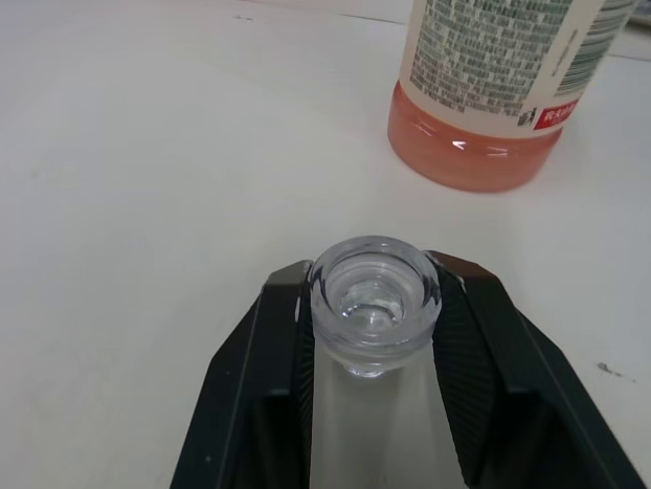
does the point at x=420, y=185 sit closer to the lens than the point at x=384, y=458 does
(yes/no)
no
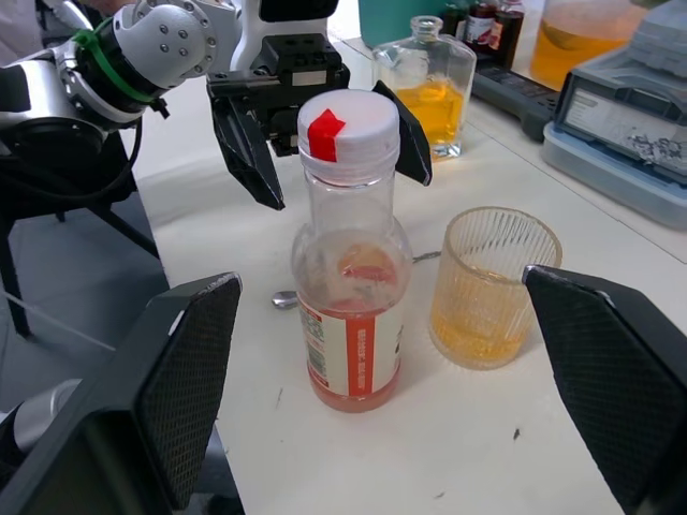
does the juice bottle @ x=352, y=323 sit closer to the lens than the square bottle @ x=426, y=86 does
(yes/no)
yes
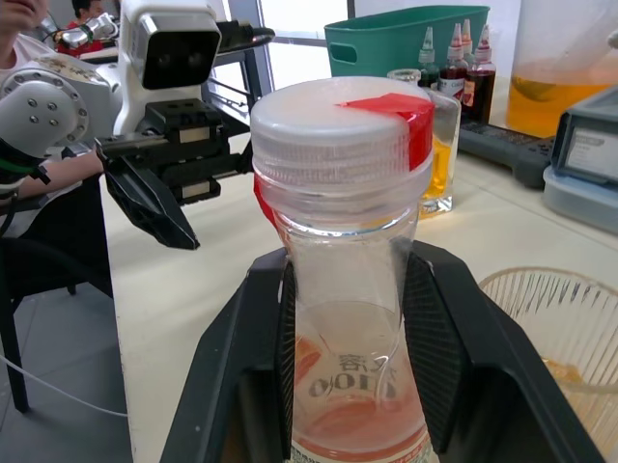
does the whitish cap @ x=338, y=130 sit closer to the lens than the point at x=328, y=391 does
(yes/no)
yes
